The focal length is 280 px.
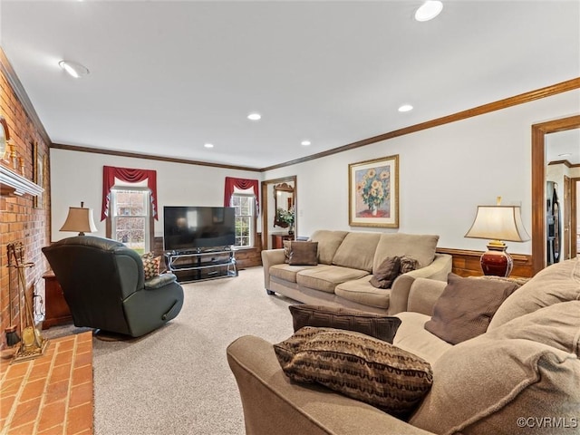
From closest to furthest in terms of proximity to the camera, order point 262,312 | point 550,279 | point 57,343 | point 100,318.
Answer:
1. point 550,279
2. point 57,343
3. point 100,318
4. point 262,312

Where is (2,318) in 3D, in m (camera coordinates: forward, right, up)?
(2.05, -2.12, -0.74)

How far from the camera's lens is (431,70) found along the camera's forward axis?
230 cm

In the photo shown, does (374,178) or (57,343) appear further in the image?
(374,178)

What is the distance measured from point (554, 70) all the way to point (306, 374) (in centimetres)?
312

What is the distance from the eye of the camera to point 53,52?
200cm

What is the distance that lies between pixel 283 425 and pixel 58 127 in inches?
178

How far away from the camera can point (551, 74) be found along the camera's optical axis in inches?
94.4

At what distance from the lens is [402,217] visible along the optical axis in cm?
390

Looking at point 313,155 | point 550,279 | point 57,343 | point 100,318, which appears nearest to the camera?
point 550,279

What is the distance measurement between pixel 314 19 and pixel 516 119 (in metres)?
2.47

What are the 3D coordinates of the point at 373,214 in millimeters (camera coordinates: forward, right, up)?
(4266, 1283, 49)

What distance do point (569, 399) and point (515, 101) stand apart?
3.23 meters

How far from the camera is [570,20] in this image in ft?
5.69

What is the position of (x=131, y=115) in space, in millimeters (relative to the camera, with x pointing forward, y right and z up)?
(3246, -1842, 1188)

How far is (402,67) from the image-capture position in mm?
2252

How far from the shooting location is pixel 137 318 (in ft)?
8.77

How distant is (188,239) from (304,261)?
2436 mm

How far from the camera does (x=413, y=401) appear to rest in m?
0.77

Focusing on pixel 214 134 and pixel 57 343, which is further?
pixel 214 134

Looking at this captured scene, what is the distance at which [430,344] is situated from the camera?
5.13 feet

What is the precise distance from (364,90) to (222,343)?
2.79 metres

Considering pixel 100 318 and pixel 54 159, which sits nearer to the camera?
pixel 100 318
